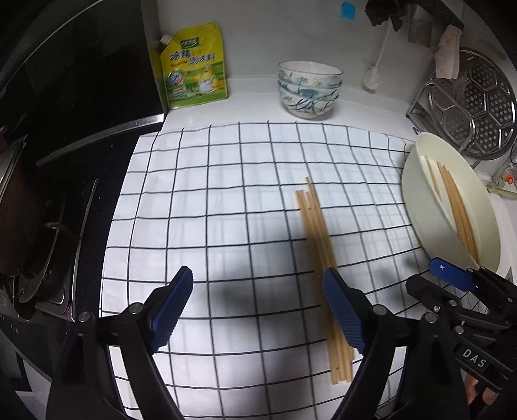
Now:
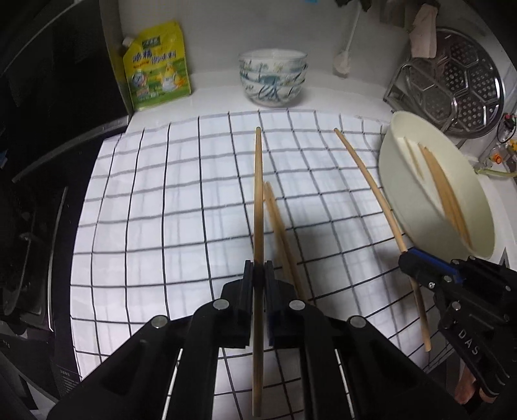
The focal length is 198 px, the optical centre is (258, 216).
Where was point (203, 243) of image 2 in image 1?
[246, 245]
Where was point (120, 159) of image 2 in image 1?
[158, 156]
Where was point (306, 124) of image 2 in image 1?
[339, 139]
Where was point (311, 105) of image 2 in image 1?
[342, 119]
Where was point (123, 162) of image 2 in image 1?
[162, 160]
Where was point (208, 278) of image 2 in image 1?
[251, 278]
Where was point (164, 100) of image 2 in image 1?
[200, 101]
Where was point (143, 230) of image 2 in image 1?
[185, 229]
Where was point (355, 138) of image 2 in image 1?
[381, 155]
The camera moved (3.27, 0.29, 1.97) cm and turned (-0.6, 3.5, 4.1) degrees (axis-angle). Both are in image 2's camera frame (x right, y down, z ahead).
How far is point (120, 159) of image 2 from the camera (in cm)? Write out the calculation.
Same point in image 1: (158, 156)
Lens distortion: too large to triangulate
Estimated depth ~ 23.6 cm
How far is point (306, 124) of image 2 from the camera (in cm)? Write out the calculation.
Same point in image 1: (339, 139)
Lens distortion: too large to triangulate
Estimated depth ~ 29.1 cm
